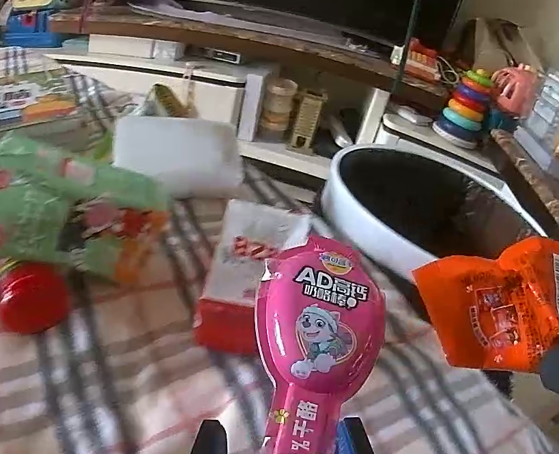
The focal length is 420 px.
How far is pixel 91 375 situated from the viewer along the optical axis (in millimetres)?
159

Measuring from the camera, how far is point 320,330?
0.404ft

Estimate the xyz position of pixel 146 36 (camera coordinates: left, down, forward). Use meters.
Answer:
(0.392, -0.600, 1.147)

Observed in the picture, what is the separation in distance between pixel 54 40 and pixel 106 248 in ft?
4.645

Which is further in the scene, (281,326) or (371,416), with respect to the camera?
(371,416)

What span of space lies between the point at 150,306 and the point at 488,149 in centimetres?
92.7

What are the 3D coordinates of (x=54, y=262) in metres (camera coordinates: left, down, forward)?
(0.102, 0.011, 0.171)

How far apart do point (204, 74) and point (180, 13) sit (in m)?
0.258

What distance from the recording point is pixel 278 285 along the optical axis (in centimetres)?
13.2

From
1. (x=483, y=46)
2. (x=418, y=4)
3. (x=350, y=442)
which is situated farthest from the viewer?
(x=483, y=46)

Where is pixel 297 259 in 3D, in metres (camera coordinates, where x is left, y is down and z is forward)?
(-0.006, 0.011, 0.138)

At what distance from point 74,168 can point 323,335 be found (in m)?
0.130

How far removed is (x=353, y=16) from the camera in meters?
1.189

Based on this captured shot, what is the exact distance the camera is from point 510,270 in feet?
0.550

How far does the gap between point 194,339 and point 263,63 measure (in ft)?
4.073

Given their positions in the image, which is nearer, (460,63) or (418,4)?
(418,4)

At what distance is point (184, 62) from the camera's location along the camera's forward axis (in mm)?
1211

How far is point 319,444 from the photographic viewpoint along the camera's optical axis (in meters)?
0.105

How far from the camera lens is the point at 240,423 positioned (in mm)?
152

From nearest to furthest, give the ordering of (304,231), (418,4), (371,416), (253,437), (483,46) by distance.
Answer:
1. (253,437)
2. (371,416)
3. (304,231)
4. (418,4)
5. (483,46)

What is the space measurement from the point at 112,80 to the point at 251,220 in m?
1.203

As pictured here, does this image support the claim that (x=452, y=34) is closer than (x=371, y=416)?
No

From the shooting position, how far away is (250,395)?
16.3 centimetres
